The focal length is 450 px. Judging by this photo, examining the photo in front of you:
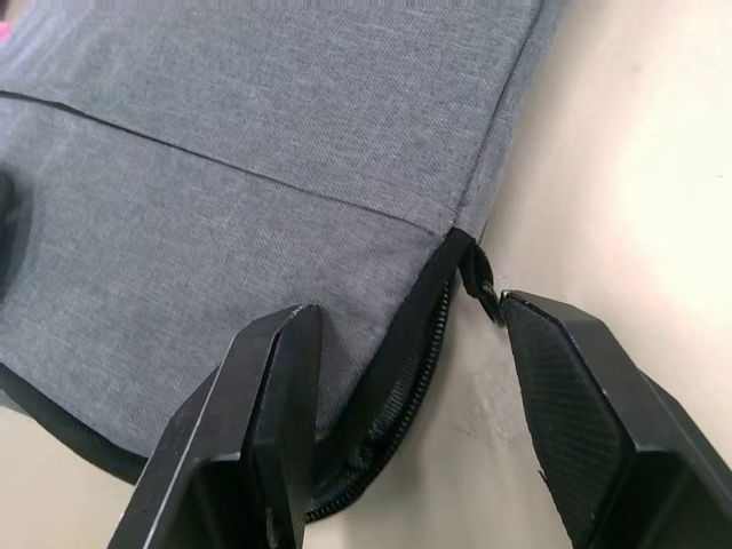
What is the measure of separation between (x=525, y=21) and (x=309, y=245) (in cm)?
7.3

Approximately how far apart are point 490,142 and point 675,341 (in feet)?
0.198

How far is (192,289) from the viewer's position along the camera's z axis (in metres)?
0.109

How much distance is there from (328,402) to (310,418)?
0.075 feet

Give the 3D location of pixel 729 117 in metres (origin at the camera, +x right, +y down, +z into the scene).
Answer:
(0.091, -0.039, 0.111)

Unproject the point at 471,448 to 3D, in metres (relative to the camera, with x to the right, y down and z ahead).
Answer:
(0.026, 0.042, 0.108)

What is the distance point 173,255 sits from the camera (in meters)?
0.114

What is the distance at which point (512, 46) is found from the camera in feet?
0.342

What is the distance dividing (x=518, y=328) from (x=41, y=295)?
130 millimetres

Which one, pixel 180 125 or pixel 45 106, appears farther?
pixel 45 106

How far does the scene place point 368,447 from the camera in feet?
0.366

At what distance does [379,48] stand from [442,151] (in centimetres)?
3.4

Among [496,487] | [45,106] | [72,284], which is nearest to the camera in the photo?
[496,487]

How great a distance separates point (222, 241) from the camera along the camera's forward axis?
0.111 meters

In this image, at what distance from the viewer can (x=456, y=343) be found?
11.4cm

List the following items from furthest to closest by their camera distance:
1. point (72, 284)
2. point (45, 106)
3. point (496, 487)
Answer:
point (45, 106) > point (72, 284) > point (496, 487)

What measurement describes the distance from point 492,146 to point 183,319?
0.273 feet

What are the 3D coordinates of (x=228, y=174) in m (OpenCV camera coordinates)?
(-0.036, -0.026, 0.117)

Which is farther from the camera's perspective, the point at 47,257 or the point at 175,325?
the point at 47,257

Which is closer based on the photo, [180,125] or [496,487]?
[496,487]

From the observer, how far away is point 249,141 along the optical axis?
117 mm

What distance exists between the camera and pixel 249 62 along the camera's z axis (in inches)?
4.91

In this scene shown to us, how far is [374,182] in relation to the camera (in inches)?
4.06
